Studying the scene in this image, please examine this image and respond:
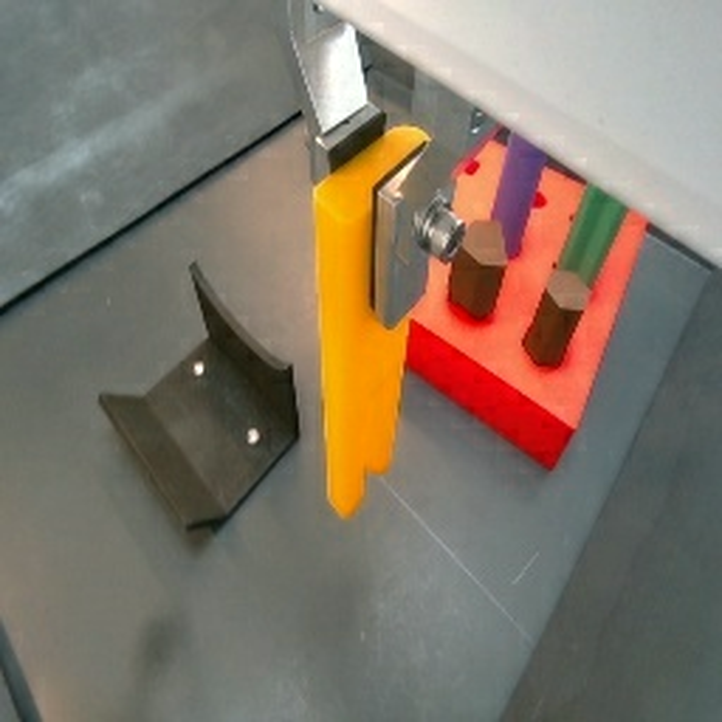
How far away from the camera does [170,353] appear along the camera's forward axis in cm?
41.3

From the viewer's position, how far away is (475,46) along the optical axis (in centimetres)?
7.4

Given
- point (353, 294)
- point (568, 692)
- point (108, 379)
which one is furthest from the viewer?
point (108, 379)

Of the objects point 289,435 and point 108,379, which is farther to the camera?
point 108,379

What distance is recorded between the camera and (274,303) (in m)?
0.45

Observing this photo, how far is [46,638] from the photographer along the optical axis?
0.980ft

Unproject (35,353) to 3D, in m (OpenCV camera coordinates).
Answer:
(-0.300, -0.005, 0.412)

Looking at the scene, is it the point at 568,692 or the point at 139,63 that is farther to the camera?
the point at 139,63

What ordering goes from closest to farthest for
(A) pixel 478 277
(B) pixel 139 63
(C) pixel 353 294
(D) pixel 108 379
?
(C) pixel 353 294 < (A) pixel 478 277 < (D) pixel 108 379 < (B) pixel 139 63

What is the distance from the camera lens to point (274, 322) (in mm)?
433

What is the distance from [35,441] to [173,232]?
0.21 meters

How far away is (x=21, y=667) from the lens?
0.29 meters

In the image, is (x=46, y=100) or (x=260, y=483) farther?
(x=46, y=100)

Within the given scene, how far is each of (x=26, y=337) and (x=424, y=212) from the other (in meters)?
0.45

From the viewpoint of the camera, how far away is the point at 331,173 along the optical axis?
13.1cm

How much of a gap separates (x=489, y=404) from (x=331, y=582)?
16.6cm

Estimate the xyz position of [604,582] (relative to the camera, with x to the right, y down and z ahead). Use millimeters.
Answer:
(170, 112, 293)

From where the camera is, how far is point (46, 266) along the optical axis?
451mm

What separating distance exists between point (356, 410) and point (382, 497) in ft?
0.60

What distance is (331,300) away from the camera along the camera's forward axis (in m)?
0.14

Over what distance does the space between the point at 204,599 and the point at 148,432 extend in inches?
4.27

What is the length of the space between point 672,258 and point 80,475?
0.61 metres

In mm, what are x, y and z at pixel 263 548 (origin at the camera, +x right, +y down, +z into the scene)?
(-67, 106, 329)
